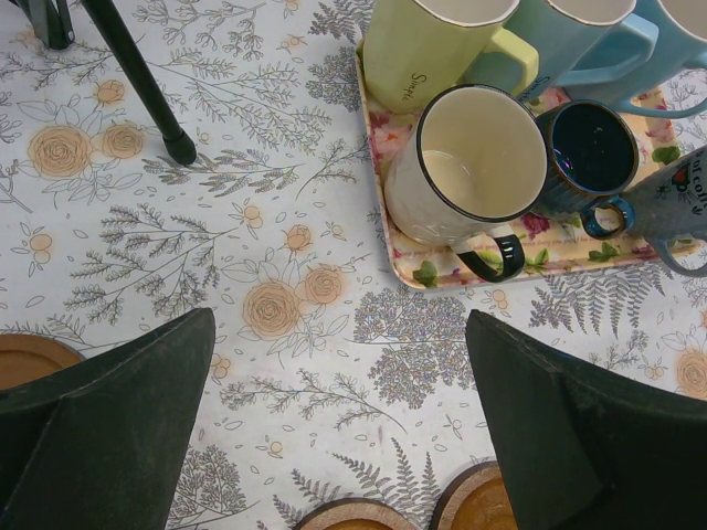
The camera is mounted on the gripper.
How far is the fingertip position from the yellow-green cup at (x=421, y=44)?
a. 19.7 cm
b. 39.2 cm
a

Distance the end effector must still advance to come level with the dark blue cup at (x=590, y=144)?
a. 39.9 cm
b. 77.8 cm
c. 151.7 cm
d. 20.5 cm
d

Determine the left-right offset of the coaster at (x=30, y=358) from the fingertips.
a. left: 19.0 cm
b. right: 19.0 cm
a

Are my fingertips within 20 cm of the floral tray at (x=558, y=247)?
a. Yes
b. No
b

Still short of the coaster at (x=30, y=358) after the jaws advance 10 cm straight ahead?
a. No
b. Yes
a

